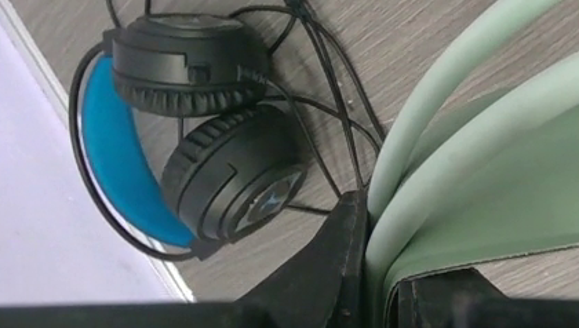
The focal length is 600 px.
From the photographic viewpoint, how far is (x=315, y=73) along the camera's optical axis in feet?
1.395

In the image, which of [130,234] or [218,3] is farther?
[130,234]

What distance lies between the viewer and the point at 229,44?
38.3 centimetres

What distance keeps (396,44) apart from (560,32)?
0.347 ft

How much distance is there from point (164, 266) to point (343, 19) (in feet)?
1.055

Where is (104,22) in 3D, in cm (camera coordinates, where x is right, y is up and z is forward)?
(-15.2, 11.9, 52.4)

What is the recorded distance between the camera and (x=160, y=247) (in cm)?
56.0

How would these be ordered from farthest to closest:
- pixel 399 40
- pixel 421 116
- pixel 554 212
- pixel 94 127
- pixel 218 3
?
pixel 94 127
pixel 218 3
pixel 399 40
pixel 421 116
pixel 554 212

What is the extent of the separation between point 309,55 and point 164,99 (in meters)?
0.107

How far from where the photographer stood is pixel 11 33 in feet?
2.123

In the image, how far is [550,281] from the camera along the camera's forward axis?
0.374 m

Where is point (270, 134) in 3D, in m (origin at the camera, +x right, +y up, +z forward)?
(-0.010, 0.019, 0.388)

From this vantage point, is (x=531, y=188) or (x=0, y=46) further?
(x=0, y=46)

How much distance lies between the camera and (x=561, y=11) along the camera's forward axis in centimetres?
32.2

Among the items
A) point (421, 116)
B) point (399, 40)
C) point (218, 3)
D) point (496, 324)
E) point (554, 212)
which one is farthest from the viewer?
point (218, 3)

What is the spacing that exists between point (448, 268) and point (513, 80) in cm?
29.2

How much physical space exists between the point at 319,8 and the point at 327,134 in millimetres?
89

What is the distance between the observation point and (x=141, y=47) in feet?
1.239

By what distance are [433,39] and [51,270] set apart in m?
0.410

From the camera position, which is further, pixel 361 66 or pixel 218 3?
pixel 218 3

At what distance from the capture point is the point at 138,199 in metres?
0.517

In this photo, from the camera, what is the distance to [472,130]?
0.089 meters

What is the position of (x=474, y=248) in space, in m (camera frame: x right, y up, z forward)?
(0.028, -0.013, 0.088)
